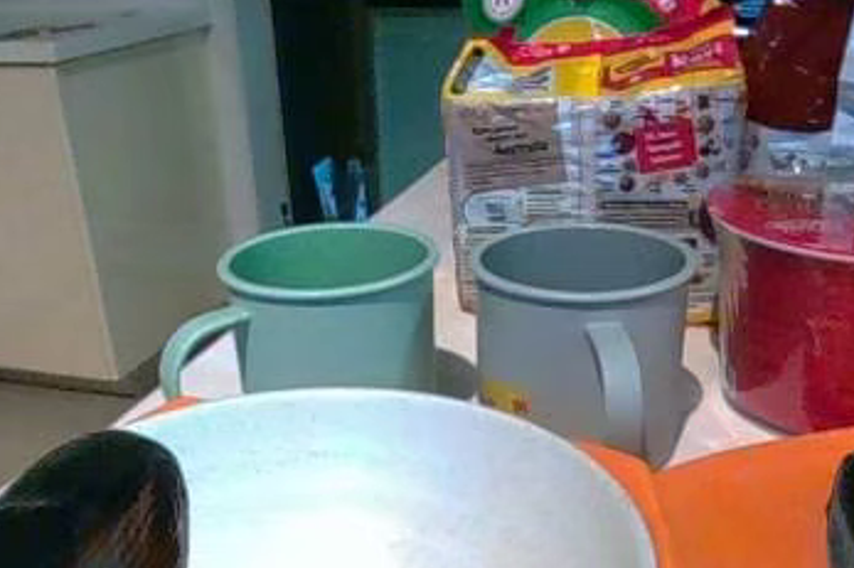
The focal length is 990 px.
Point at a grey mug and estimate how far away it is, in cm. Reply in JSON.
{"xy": [577, 301], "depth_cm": 32.6}
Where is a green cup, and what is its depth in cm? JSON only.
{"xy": [331, 301], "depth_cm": 34.0}
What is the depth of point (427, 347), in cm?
37.3
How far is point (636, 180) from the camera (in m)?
0.462
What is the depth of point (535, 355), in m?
0.342
